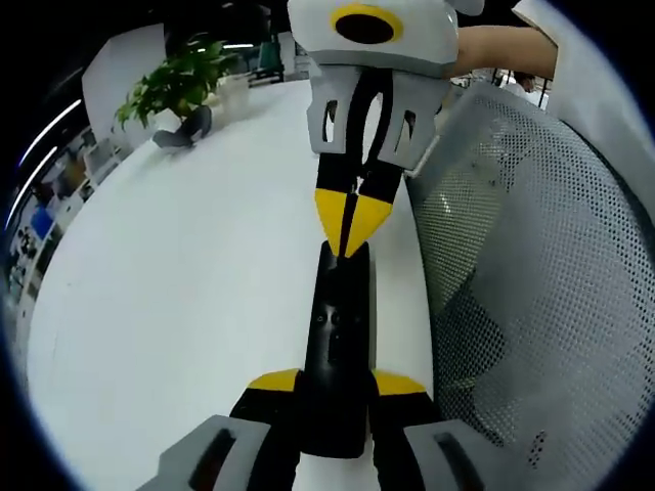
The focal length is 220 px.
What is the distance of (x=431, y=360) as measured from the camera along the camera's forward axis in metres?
0.128

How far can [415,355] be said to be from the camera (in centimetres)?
13.1

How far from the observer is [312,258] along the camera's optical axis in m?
0.180

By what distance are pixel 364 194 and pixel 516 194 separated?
12.5 cm

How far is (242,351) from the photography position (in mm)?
134

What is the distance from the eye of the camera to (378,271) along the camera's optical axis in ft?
0.558

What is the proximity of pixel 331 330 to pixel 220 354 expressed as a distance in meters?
0.086

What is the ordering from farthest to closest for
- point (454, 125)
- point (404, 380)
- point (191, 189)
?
1. point (191, 189)
2. point (454, 125)
3. point (404, 380)

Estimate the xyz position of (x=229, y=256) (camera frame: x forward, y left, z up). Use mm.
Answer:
(183, 102, 7)

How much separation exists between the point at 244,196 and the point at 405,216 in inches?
7.35

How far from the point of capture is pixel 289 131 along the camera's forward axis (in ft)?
1.178

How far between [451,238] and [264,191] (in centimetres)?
21.3

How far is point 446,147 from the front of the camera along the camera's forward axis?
188mm

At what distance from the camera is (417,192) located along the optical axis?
235 mm

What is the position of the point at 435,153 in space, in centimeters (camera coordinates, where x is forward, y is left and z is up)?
(20.5, -10.9, 12.5)

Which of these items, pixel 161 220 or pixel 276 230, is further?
pixel 161 220

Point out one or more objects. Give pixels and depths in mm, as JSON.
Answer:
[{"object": "white table", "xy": [184, 276], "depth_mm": 170}]

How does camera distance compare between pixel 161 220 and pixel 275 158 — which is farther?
pixel 275 158
